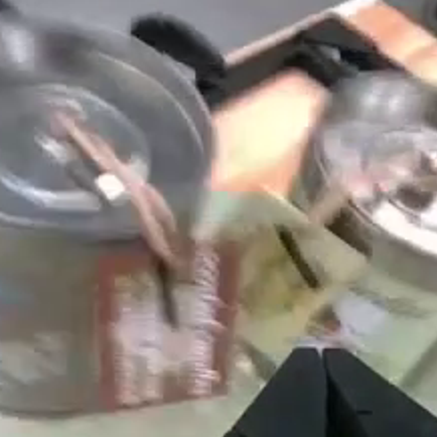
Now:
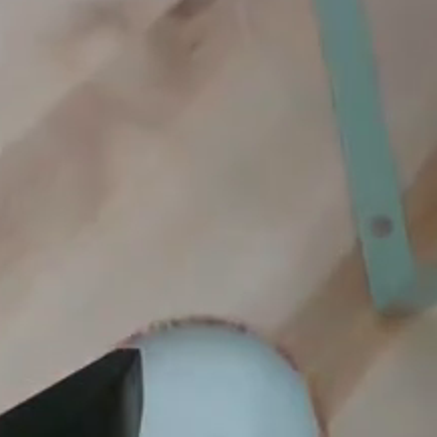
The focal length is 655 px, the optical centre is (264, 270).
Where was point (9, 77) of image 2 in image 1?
out of view
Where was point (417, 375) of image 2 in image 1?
out of view
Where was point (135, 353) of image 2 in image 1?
on the gripper
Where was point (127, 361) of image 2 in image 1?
on the gripper
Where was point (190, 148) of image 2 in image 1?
out of view
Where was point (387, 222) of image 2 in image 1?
out of view
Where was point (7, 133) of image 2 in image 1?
out of view
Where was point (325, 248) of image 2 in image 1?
out of view
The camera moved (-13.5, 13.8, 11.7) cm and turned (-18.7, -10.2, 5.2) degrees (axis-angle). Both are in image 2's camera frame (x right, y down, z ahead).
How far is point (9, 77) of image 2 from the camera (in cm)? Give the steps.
Match in image 1: out of view, so can't triangulate
Depth ≈ 22.7 cm
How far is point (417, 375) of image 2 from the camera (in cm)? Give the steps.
Match in image 1: out of view, so can't triangulate
Depth ≈ 20.5 cm
